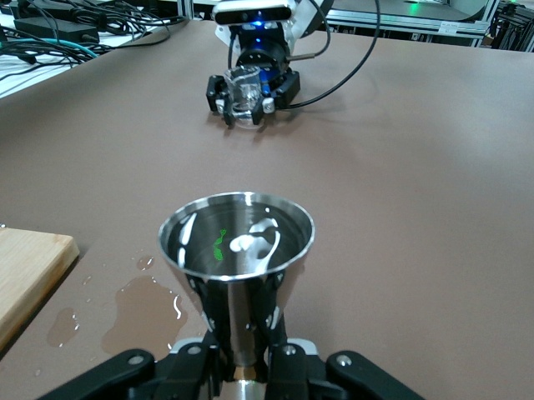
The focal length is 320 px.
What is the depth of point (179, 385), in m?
0.091
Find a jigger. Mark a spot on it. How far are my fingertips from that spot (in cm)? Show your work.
Where the fingertips would meet: pixel (249, 325), depth ≈ 16.4 cm
Jigger: pixel (234, 247), depth ≈ 11.9 cm
Ahead = object depth - fingertip depth = 11.9 - 16.4 = -4.5 cm
Right of the fingertips ≈ -0.3 cm
Down from the fingertips ≈ -4.6 cm
Total distance = √(ahead² + right² + down²) = √((-4.5)² + (-0.3)² + (-4.6)²) = 6.4 cm
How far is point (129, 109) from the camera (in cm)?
47.7
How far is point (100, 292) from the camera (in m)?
0.226
